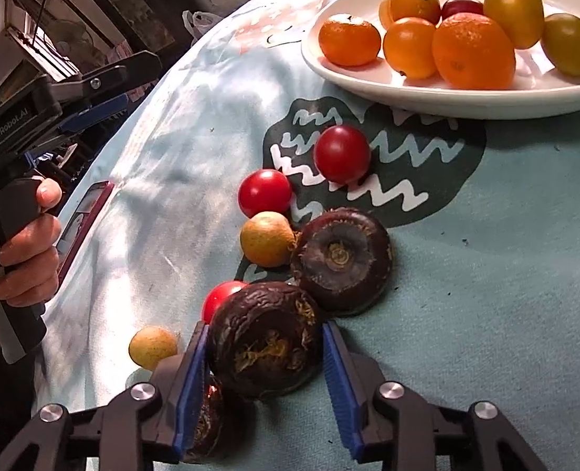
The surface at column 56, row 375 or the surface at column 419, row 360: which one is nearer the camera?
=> surface at column 419, row 360
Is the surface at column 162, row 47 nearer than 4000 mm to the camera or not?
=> Yes.
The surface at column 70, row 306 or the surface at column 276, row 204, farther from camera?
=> surface at column 70, row 306
